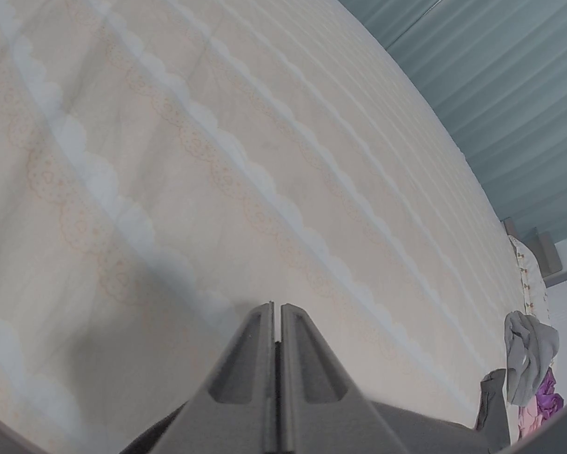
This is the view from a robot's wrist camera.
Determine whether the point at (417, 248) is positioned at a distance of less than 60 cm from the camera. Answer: yep
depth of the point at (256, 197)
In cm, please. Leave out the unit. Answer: 14.6
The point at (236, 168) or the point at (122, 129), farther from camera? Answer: point at (236, 168)
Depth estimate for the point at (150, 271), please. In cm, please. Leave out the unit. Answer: 9.8
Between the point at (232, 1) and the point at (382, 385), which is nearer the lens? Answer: point at (382, 385)
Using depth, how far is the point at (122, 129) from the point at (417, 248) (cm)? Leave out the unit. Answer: 29.0
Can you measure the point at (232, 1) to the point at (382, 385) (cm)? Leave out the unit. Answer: 42.7
